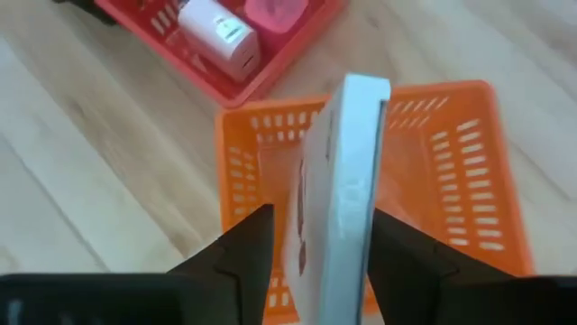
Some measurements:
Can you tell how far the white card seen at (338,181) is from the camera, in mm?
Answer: 79 millimeters
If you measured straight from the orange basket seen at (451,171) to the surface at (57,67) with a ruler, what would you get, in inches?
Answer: 11.7 inches
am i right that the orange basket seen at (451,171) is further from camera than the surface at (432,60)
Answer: no
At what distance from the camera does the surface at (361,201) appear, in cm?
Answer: 7.9 centimeters
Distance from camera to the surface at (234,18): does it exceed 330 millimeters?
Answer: no
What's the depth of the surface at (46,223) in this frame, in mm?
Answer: 206 millimeters
